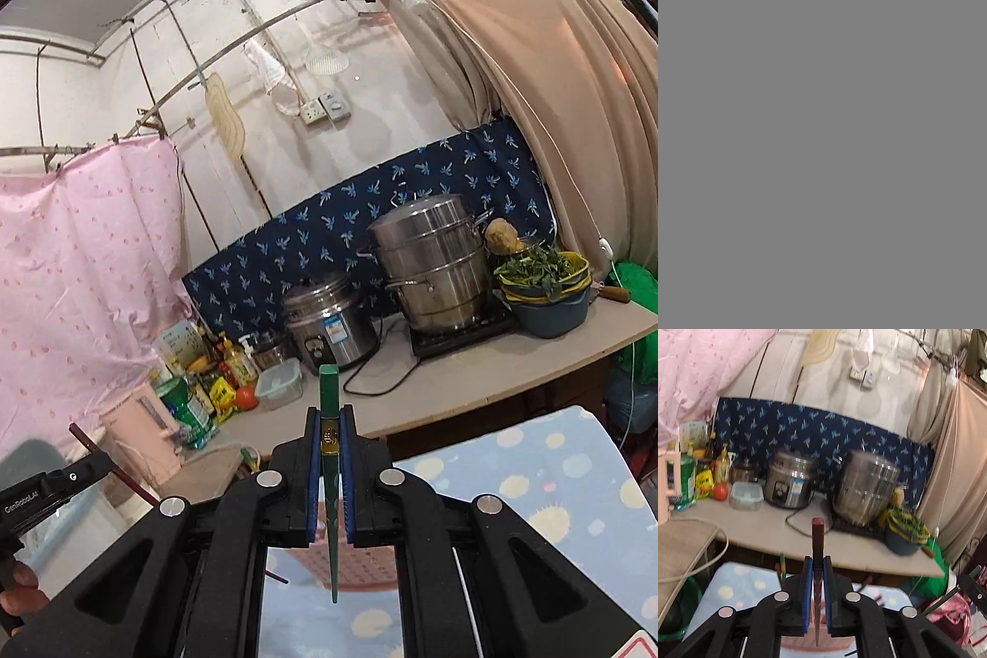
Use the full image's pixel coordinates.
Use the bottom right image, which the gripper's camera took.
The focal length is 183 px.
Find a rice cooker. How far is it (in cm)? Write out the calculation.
Pixel: (789, 483)
Opposite edges: (784, 508), (795, 454)
Size in pixels = sqrt((795 - 784)**2 + (508 - 454)**2) = 55 px
Physical size ~ 25.9 cm
Depth = focal length * physical size / size in pixels = 183 * 25.9 / 55 = 86.2 cm
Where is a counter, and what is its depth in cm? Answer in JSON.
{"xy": [764, 526], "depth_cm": 71.1}
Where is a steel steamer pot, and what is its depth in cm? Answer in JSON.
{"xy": [866, 491], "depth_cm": 75.5}
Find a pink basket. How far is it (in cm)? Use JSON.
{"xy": [812, 644], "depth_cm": 32.6}
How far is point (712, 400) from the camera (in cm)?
75.5
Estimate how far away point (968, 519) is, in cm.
100.0
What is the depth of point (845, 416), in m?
0.935
